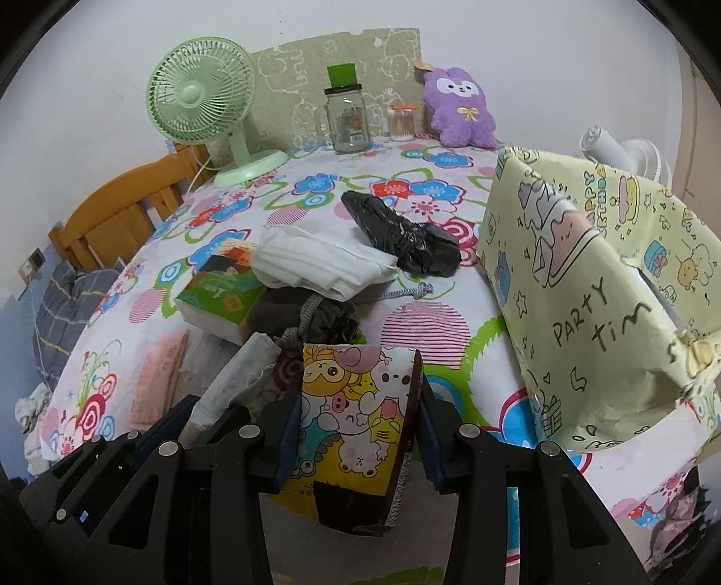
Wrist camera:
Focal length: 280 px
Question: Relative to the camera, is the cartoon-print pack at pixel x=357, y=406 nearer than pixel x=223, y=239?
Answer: yes

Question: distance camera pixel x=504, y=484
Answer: 2.1 inches

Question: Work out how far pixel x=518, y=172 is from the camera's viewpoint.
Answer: 4.4 inches

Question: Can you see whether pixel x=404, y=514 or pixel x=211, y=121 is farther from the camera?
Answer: pixel x=211, y=121

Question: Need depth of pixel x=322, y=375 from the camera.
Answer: 4.1 inches

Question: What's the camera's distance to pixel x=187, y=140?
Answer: 14.6 inches

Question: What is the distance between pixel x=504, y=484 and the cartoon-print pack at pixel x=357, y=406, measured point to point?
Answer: 2.3 inches

